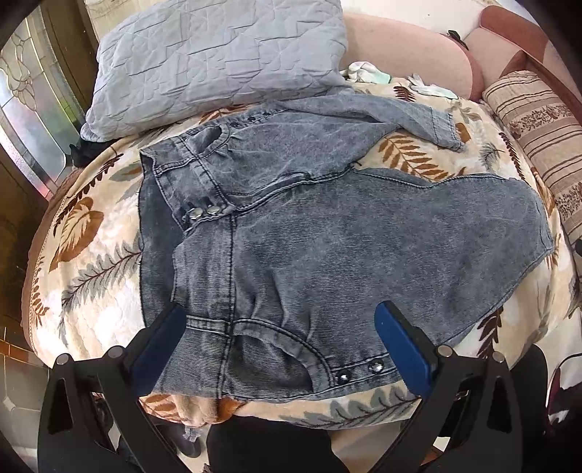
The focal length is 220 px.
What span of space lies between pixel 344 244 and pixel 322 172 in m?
0.094

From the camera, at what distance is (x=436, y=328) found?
155 mm

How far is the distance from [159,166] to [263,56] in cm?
27.6

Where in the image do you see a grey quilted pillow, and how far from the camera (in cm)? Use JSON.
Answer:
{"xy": [218, 58], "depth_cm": 30.6}

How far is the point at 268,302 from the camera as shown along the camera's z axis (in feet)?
0.579

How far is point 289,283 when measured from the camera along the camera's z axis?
186mm

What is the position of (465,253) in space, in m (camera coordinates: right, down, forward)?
(0.209, 0.017, 0.186)

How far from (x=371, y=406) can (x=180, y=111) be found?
542 millimetres

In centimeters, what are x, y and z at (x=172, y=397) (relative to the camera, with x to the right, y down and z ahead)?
(-11.0, 16.3, 16.6)

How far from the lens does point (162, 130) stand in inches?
15.57

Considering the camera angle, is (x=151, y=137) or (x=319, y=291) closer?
(x=319, y=291)

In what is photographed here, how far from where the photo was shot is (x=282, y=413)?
16.3 centimetres

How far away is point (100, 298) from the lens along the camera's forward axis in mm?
207

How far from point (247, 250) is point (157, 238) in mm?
115

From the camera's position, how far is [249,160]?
0.287 meters

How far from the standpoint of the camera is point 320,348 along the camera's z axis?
0.158 meters

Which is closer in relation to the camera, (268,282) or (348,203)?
(268,282)

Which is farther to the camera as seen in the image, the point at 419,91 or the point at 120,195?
the point at 419,91

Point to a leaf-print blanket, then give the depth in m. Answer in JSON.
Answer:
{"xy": [95, 262], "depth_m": 0.235}
